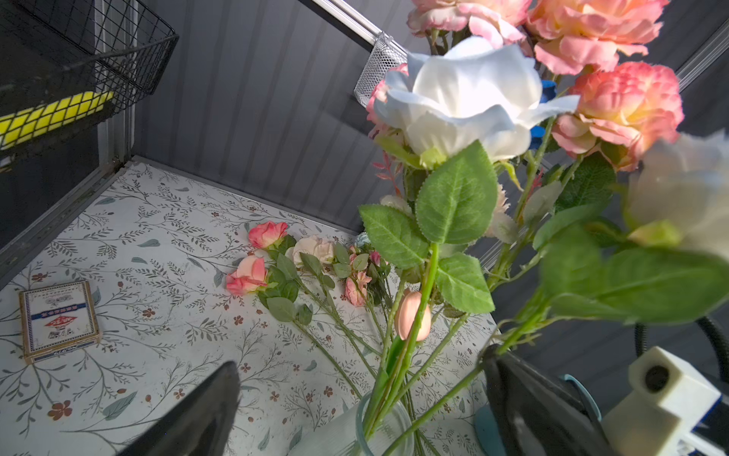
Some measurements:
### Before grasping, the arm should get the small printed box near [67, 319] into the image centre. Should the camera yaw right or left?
Left

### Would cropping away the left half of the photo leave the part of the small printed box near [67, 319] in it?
No

